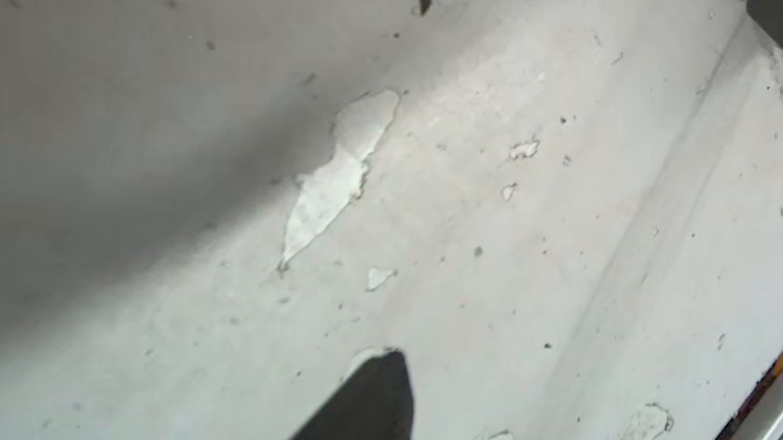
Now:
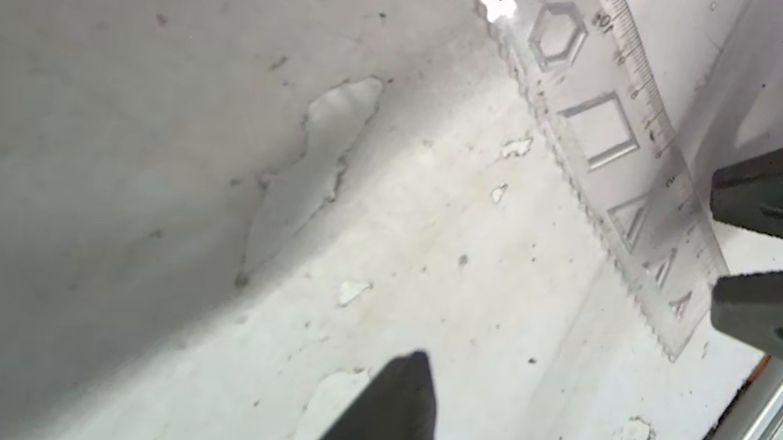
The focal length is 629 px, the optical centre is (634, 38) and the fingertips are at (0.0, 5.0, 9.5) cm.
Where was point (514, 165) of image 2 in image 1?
[522, 165]
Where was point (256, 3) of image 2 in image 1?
[288, 29]
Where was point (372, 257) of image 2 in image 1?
[395, 248]
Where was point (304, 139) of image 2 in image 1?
[332, 144]
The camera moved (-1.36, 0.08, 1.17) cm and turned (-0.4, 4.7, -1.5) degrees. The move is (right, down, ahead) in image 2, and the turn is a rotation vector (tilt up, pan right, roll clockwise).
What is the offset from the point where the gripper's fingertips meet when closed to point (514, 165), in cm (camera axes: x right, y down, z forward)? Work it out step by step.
Match in image 1: (522, 165)
Lens distortion: small
With the camera's turn undone = (522, 165) rotated by (0.4, -4.7, 1.5) degrees = (465, 159)
Shift in x = 465 − 514 = -49 px
Pixels from centre = 465 − 634 = -169 px
Depth = (focal length × move right − pixels from centre × move ahead) ÷ shift = (629 × (-1.36) − (-169) × 1.17) ÷ (-49) = (-855.44 − (-197.73)) ÷ (-49) = -657.71 ÷ (-49) = 13.4 cm
Right of the camera ≈ -2.6 cm
Down from the camera ≈ 2.5 cm
Offset = (right, down, depth) − fingertips = (-2.6, 2.5, 13.4) − (0.0, 5.0, 9.5) = (-2.6, -2.5, 3.9) cm
Between the fingers? no
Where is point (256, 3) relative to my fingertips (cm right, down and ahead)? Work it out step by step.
Match in image 1: (288, 29)
Lens distortion: small
With the camera's turn undone = (288, 29) rotated by (0.4, -4.7, 1.5) degrees = (218, 14)
Shift in x = 218 − 256 = -38 px
Pixels from centre = 218 − 634 = -416 px
Depth = (focal length × move right − pixels from centre × move ahead) ÷ shift = (629 × (-1.36) − (-416) × 1.17) ÷ (-38) = (-855.44 − (-486.72)) ÷ (-38) = -368.72 ÷ (-38) = 9.7 cm
Right of the camera = (x − centre x) × depth ÷ focal length = (256 − 634) × 9.7 ÷ 629 = -5.8 cm
Down from the camera = (y − centre y) × depth ÷ focal length = (3 − 38) × 9.7 ÷ 629 = -0.5 cm
Offset = (right, down, depth) − fingertips = (-5.8, -0.5, 9.7) − (0.0, 5.0, 9.5) = (-5.8, -5.5, 0.2) cm
Between the fingers? no
